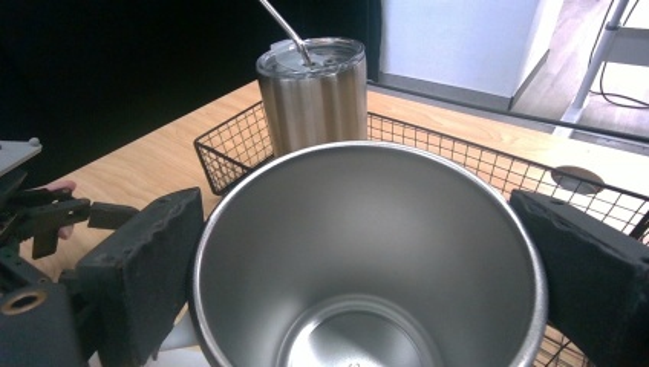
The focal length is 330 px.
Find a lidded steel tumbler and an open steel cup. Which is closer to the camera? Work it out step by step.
Lidded steel tumbler: at (316, 95), depth ≈ 23.9 cm
Open steel cup: at (360, 230), depth ≈ 11.2 cm
Comparison: 11.2 < 23.9
Closer: open steel cup
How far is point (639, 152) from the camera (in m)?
1.34
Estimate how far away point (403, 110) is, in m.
0.52
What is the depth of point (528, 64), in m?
1.68
